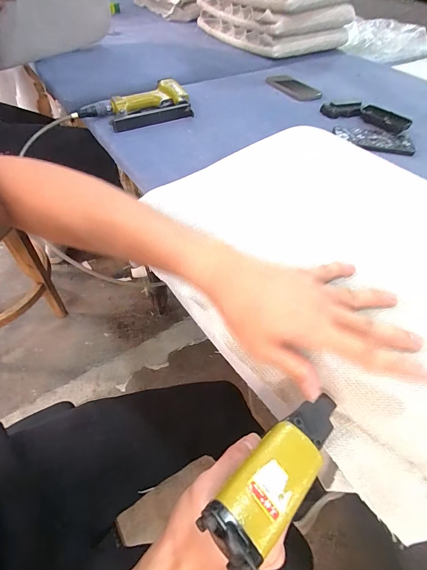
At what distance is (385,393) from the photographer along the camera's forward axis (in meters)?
0.273

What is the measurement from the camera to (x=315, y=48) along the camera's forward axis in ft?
3.156

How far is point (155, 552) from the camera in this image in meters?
0.268

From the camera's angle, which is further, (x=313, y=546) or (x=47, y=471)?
(x=313, y=546)

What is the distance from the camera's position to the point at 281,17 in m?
0.855

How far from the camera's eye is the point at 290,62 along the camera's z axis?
93.0 centimetres

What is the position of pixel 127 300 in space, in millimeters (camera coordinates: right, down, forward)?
(-355, 60, 1264)

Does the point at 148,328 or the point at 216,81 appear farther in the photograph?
the point at 148,328

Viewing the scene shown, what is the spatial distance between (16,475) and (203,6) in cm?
138.3

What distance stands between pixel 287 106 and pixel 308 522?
3.430 ft

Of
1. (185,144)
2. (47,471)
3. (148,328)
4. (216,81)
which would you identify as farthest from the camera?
(148,328)

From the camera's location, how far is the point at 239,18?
0.931m

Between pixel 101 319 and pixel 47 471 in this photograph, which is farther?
pixel 101 319

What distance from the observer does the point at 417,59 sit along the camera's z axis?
1511 millimetres

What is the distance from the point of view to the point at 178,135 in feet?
2.090

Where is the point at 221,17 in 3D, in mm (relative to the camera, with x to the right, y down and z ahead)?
(27, -902, 980)

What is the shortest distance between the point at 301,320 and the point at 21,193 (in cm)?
28.4

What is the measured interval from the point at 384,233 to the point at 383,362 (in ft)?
0.875

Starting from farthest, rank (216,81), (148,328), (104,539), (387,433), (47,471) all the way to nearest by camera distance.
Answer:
(148,328)
(216,81)
(104,539)
(47,471)
(387,433)

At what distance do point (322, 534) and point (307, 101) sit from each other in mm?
1165

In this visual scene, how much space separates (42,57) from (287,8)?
0.715m

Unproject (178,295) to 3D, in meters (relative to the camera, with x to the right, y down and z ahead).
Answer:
(-0.045, 0.013, 0.393)

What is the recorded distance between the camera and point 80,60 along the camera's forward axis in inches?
33.71
